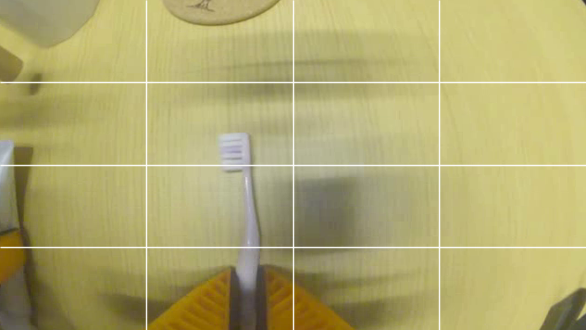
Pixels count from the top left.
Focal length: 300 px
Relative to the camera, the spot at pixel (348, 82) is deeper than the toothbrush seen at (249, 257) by 2 cm.
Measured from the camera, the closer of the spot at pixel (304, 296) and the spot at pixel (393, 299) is the spot at pixel (304, 296).
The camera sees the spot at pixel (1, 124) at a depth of 15 cm.
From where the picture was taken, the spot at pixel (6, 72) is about 12 cm away.
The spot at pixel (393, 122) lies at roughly 16 cm from the camera.
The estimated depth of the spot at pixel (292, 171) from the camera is 16 cm.
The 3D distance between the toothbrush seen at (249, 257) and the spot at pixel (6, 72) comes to 20 cm.
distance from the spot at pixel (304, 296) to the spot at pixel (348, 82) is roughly 13 cm
